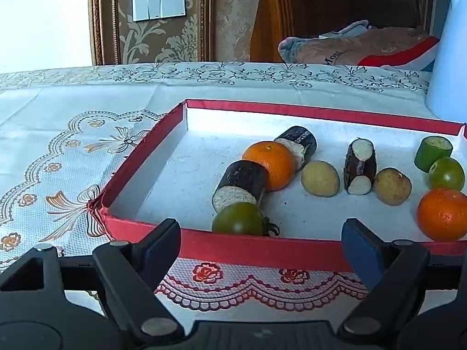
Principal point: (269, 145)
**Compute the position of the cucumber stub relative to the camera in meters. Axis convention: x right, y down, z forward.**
(0.162, 0.011, 0.299)

